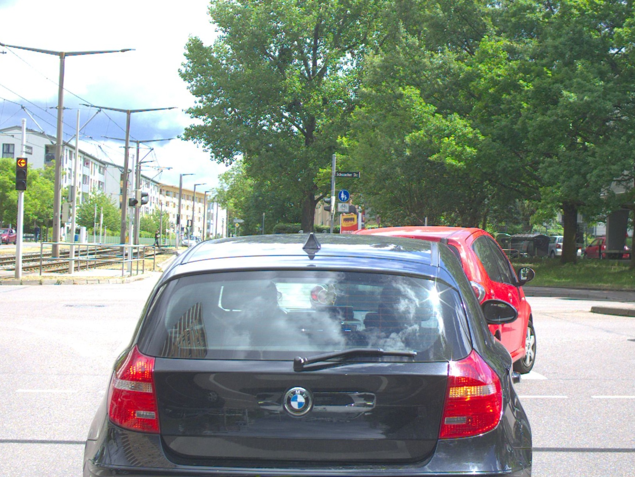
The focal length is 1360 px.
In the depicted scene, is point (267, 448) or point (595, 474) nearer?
point (267, 448)

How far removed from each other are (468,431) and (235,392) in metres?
0.81

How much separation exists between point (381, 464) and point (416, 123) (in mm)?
46440

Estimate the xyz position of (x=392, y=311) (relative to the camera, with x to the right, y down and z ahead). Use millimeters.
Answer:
(337, 322, 6097)

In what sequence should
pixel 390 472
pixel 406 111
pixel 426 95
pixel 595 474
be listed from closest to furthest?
1. pixel 390 472
2. pixel 595 474
3. pixel 426 95
4. pixel 406 111

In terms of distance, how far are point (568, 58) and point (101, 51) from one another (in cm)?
3028

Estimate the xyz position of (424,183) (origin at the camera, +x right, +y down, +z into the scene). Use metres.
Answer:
(4.20, -2.12, 53.19)

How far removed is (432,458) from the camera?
4.59 m

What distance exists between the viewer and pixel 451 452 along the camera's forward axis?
15.4 feet

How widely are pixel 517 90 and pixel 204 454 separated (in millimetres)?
42243

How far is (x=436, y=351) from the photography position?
16.2 ft

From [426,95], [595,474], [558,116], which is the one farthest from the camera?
[426,95]

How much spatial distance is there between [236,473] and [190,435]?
206 millimetres

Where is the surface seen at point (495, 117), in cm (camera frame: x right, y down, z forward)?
(605, -408, 4628)

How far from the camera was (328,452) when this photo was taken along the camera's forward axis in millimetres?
4641

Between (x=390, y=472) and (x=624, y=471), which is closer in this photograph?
(x=390, y=472)

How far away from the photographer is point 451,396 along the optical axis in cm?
468

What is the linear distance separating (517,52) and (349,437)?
44.2 metres

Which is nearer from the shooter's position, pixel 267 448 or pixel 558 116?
pixel 267 448

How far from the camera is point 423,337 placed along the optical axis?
17.0 ft

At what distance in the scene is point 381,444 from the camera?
459 cm

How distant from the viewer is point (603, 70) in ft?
123

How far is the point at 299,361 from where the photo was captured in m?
4.64
